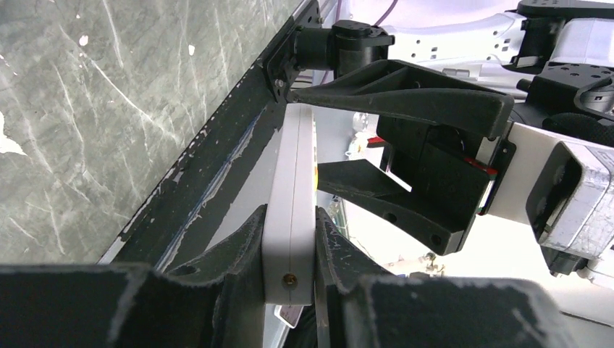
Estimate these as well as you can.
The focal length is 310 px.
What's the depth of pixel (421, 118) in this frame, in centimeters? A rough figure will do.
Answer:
18
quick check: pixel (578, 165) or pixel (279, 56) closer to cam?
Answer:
pixel (578, 165)
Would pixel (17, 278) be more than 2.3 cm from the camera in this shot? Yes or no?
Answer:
Yes
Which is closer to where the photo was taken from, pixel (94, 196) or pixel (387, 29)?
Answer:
pixel (94, 196)
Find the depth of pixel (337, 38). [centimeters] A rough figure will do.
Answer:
44
